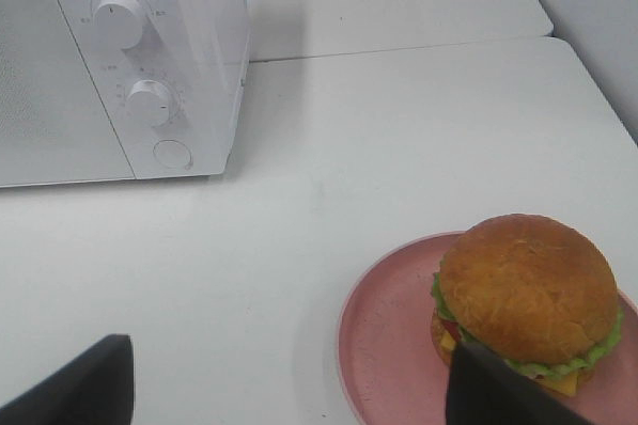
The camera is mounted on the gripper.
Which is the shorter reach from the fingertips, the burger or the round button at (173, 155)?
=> the burger
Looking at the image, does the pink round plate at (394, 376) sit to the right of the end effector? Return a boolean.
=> true
